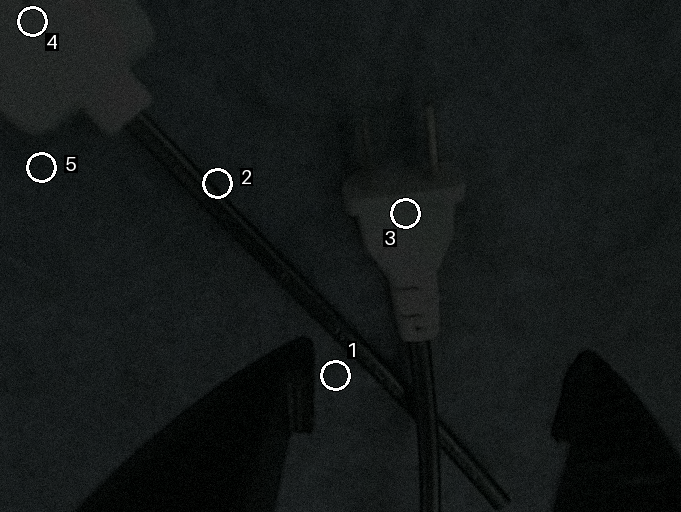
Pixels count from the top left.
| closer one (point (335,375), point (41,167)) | point (41,167) |
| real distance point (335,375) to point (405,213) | 5.0 cm |
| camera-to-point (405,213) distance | 11.7 cm |
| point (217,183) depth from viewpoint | 12.6 cm |
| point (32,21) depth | 9.5 cm |
